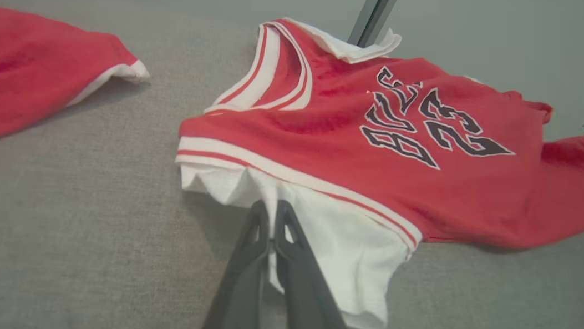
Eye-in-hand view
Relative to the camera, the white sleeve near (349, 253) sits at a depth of 5.8 in.
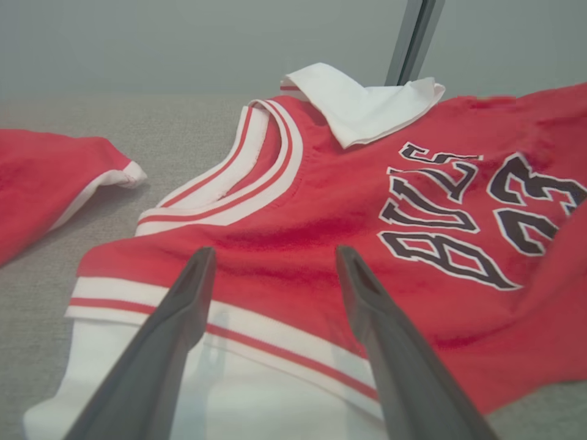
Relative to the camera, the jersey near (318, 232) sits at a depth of 5.9 in.
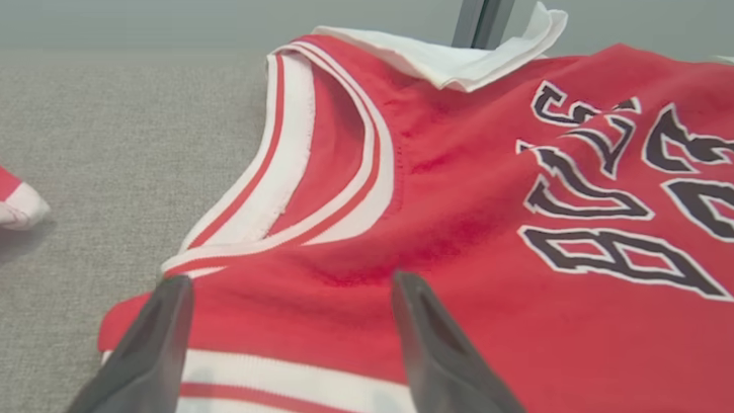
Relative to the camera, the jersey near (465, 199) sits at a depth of 6.9 in.
